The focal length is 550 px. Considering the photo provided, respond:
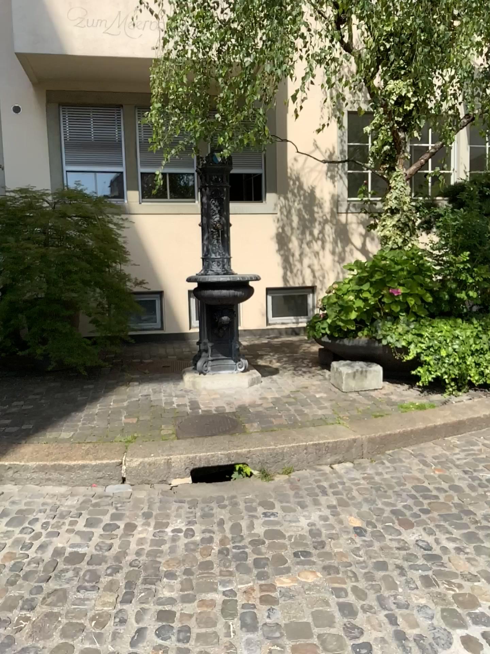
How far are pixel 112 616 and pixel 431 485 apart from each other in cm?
195

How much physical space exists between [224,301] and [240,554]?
8.25 feet

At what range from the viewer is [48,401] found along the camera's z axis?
15.1ft

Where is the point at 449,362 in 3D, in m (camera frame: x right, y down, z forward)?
(1.70, 0.32, 4.58)

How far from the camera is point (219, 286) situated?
4.61m

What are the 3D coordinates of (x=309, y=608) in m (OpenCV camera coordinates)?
(0.24, 1.08, 2.08)

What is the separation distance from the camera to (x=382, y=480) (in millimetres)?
3309

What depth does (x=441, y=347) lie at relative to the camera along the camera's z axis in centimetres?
461

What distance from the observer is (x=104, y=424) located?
4.16 m

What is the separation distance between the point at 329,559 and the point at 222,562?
0.48 meters

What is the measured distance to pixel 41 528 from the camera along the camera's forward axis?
9.00 ft

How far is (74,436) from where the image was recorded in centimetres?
393

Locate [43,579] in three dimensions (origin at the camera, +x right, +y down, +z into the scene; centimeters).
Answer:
(-85, 107, 229)

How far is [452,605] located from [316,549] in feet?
2.06

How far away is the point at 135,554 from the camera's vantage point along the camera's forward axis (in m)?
2.50

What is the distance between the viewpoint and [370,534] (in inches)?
104
